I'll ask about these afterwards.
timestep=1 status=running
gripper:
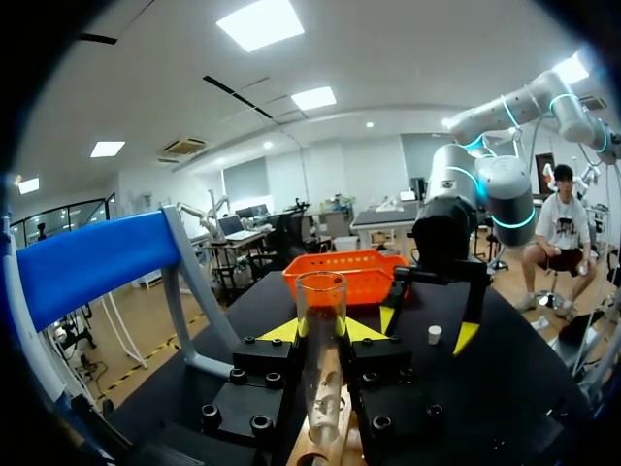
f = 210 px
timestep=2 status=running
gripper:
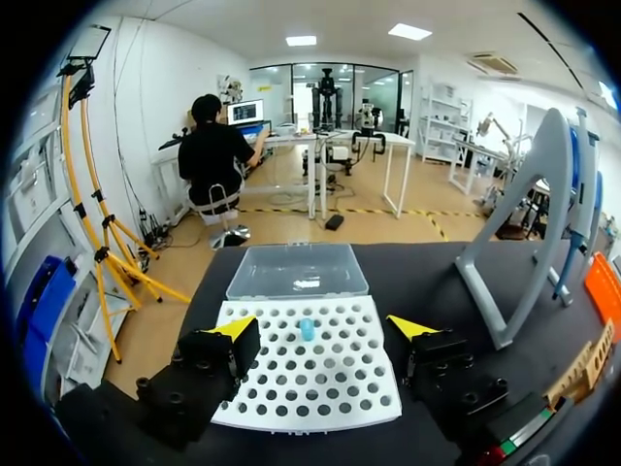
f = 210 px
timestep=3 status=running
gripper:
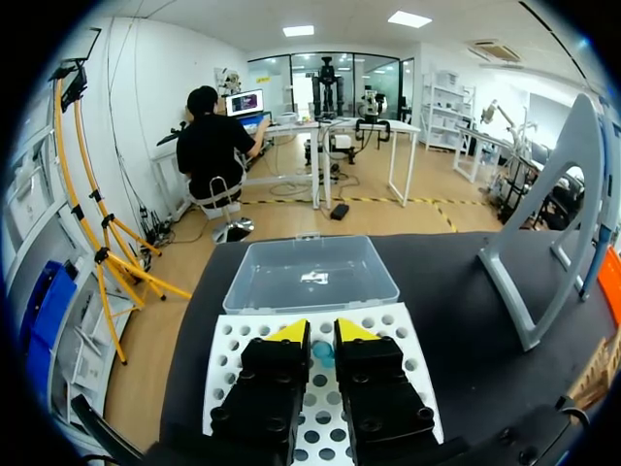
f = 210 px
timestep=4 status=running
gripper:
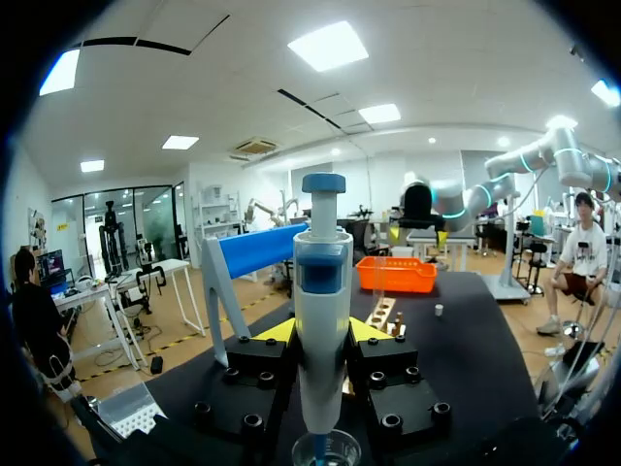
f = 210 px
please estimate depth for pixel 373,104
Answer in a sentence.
Measured from the camera, pixel 373,104 is 2.51 m away.
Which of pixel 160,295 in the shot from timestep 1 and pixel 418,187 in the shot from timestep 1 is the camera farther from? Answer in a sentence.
Comparing pixel 418,187 in the shot from timestep 1 and pixel 160,295 in the shot from timestep 1, the more distant object is pixel 418,187 in the shot from timestep 1.
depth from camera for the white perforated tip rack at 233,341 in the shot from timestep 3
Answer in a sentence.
The distance from the camera to the white perforated tip rack at 233,341 in the shot from timestep 3 comes out to 0.11 m.
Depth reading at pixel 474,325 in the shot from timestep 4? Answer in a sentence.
The distance between the lens and pixel 474,325 in the shot from timestep 4 is 0.39 m.
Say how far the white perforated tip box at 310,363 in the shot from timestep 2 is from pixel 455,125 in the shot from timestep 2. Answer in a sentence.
Between the white perforated tip box at 310,363 in the shot from timestep 2 and pixel 455,125 in the shot from timestep 2, the distance is 4.98 m.
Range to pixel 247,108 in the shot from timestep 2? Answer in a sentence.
The depth of pixel 247,108 in the shot from timestep 2 is 1.46 m.
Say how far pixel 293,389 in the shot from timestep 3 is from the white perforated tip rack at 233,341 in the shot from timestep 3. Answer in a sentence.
The real-world distance between pixel 293,389 in the shot from timestep 3 and the white perforated tip rack at 233,341 in the shot from timestep 3 is approximately 0.07 m.
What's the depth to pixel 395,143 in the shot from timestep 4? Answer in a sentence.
From where the picture was taken, pixel 395,143 in the shot from timestep 4 is about 4.07 m away.
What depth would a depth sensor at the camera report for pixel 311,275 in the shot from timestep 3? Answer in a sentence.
The camera sees pixel 311,275 in the shot from timestep 3 at a depth of 0.22 m.
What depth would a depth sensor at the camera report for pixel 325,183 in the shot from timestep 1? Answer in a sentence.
Pixel 325,183 in the shot from timestep 1 appears at a camera distance of 4.97 m.
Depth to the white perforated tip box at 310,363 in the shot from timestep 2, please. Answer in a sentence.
The white perforated tip box at 310,363 in the shot from timestep 2 lies at roughly 0.13 m from the camera.
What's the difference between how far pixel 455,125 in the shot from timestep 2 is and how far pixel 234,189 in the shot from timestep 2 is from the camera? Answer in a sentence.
Taking pixel 234,189 in the shot from timestep 2 as the reference, pixel 455,125 in the shot from timestep 2 is farther away by 1.91 m.
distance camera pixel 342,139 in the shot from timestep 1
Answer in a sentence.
Pixel 342,139 in the shot from timestep 1 is at a depth of 4.67 m.
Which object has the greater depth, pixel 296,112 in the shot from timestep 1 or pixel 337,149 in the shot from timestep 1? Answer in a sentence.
Comparing pixel 296,112 in the shot from timestep 1 with pixel 337,149 in the shot from timestep 1, the object at greater depth is pixel 337,149 in the shot from timestep 1.
